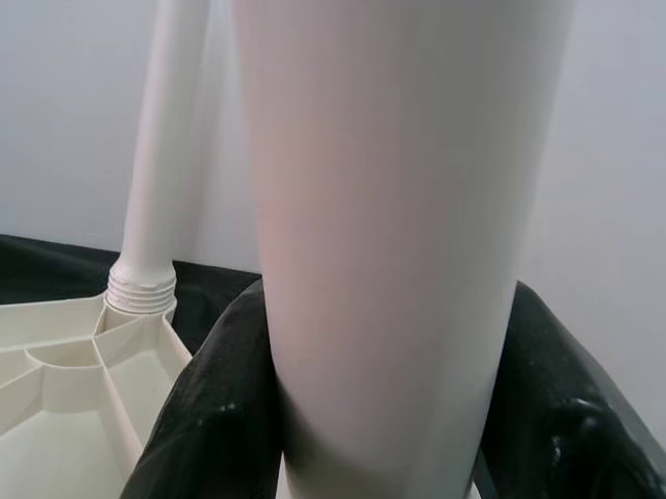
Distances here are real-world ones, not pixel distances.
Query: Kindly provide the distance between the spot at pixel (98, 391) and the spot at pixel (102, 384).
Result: Somewhere around 0.6 cm.
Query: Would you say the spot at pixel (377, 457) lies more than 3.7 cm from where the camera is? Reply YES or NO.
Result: YES
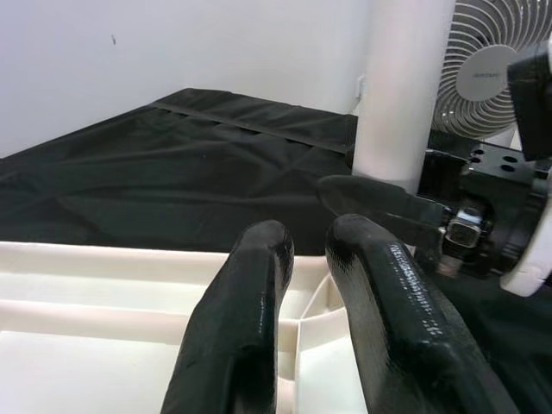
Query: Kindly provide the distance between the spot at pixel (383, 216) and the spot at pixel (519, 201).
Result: Somewhere around 5.7 cm.
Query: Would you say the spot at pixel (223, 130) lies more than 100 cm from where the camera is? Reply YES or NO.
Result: NO
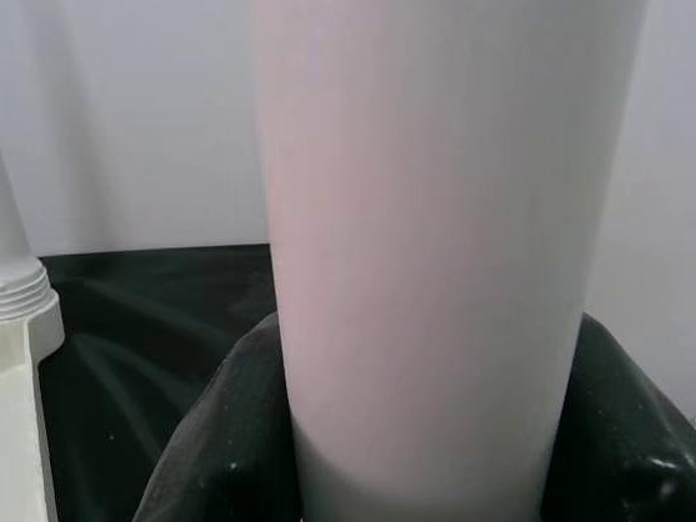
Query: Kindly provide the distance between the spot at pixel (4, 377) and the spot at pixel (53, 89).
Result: Somewhere around 26.8 cm.
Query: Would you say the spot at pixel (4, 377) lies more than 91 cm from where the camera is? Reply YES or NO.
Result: NO
